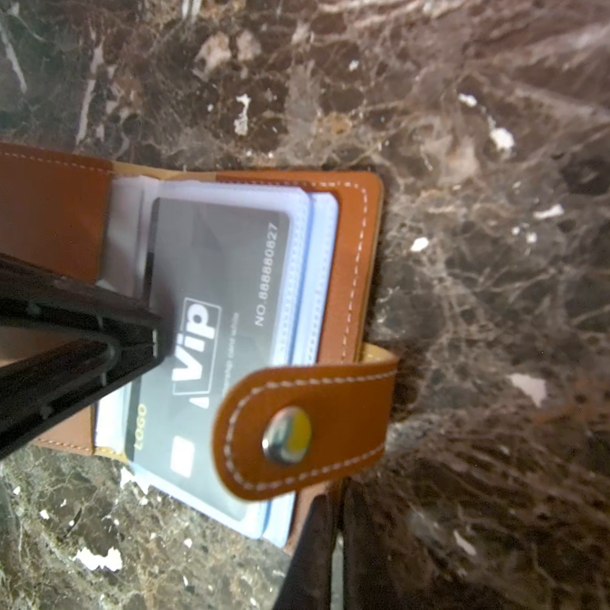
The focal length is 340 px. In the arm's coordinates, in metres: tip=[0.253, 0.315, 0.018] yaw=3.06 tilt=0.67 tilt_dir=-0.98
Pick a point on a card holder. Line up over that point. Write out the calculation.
Card holder: at (29, 197)
Where the gripper would land: (332, 511)
Gap right in the image ≈ -0.106 m
Gap up in the image ≈ 0.092 m
Image right, in the arm's axes = (cos(yaw), sin(yaw)) = (cos(3.06), sin(3.06)) = (-0.997, 0.082)
Image up, in the arm's axes = (-sin(yaw), cos(yaw)) = (-0.082, -0.997)
Move = gap right × image right + gap up × image up = -0.106 × (-0.997, 0.082) + 0.092 × (-0.082, -0.997) = (0.098, -0.100) m
New position = tip + move = (0.253, 0.315) + (0.098, -0.100) = (0.351, 0.215) m
Distance to move = √(0.098² + (-0.100)²) = 0.140 m
Already lined up (within 0.02 m)? 0.140 ≥ 0.02, so no
